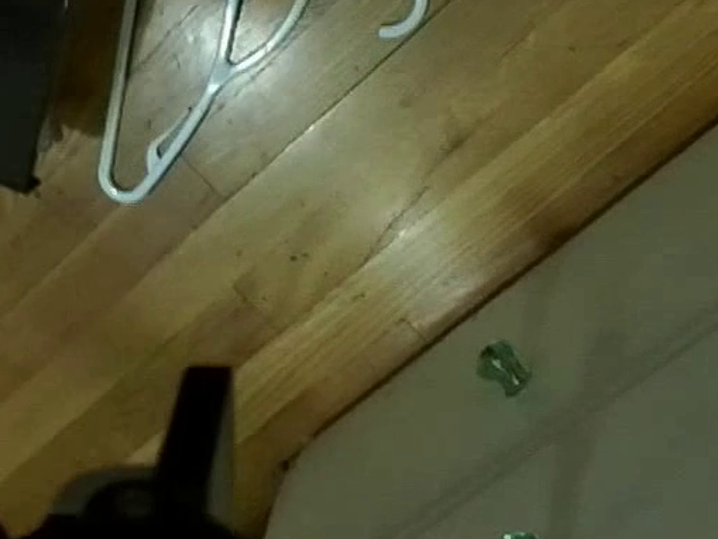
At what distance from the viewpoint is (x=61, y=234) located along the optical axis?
874mm

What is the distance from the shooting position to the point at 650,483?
47.3cm

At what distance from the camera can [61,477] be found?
37.91 inches

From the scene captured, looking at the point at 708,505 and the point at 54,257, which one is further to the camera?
the point at 54,257

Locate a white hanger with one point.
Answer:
(230, 48)

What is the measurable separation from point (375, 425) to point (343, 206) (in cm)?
17.9

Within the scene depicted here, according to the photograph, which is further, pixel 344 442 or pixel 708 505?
pixel 344 442

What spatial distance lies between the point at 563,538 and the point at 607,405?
0.10 metres

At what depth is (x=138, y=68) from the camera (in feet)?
2.67

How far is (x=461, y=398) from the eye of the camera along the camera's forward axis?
28.20 inches

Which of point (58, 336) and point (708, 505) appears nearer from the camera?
point (708, 505)

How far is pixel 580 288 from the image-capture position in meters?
0.72

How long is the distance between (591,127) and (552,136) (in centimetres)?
3.0

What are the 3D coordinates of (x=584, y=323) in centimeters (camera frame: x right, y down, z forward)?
(14.3, 3.5, 66.7)

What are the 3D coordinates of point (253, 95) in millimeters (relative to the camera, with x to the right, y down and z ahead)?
(-84, -137, 817)

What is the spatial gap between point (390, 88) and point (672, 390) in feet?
1.22

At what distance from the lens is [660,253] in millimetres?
665

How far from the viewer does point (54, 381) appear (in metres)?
0.93
